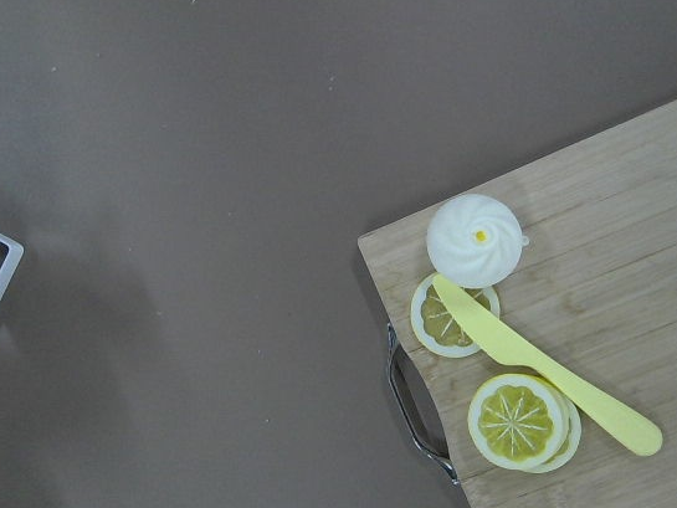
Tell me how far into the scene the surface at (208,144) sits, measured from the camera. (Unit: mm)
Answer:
421 mm.
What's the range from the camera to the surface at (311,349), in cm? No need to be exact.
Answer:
40 cm.
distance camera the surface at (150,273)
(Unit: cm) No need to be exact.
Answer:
42 cm.
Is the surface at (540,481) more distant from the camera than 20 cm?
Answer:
Yes.
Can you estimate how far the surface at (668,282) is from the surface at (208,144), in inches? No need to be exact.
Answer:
13 in.
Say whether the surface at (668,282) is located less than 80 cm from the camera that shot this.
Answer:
Yes.
